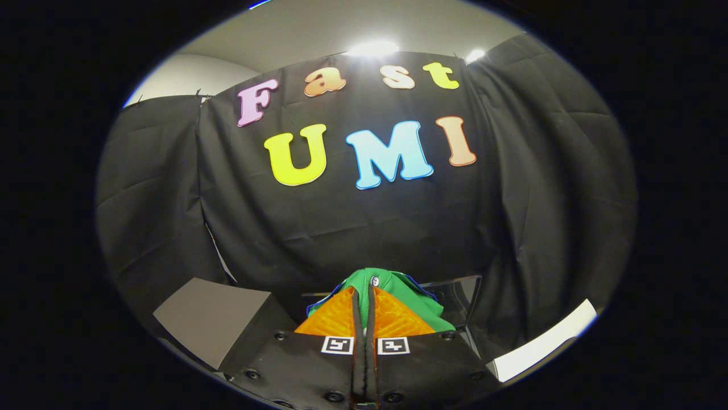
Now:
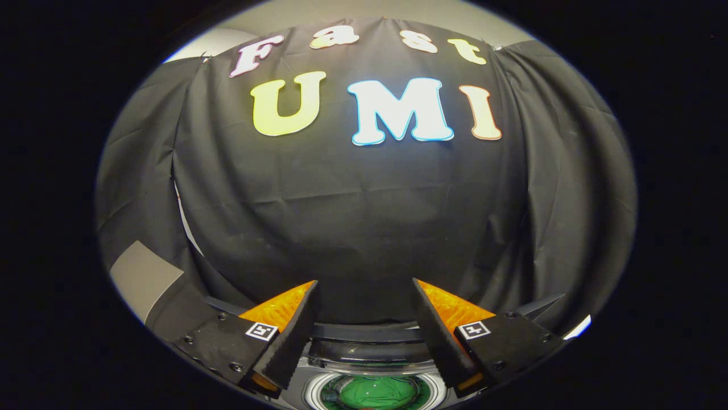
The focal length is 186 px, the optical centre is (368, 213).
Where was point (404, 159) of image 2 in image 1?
[397, 195]
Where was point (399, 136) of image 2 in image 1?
[391, 178]
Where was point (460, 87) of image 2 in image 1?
[437, 121]
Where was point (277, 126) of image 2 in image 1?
[295, 177]
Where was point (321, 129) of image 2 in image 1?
[330, 177]
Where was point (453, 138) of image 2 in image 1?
[433, 173]
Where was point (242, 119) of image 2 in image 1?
[263, 170]
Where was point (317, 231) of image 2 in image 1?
[339, 257]
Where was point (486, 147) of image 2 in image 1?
[464, 171]
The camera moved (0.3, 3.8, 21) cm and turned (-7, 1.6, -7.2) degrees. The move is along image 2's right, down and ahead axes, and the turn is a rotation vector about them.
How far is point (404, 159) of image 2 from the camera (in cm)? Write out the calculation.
In image 1: (397, 195)
Lens distortion: too large to triangulate
Depth by eye ≈ 61.4 cm
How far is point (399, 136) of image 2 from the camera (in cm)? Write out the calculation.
In image 1: (391, 178)
Lens distortion: too large to triangulate
Depth by eye ≈ 59.2 cm
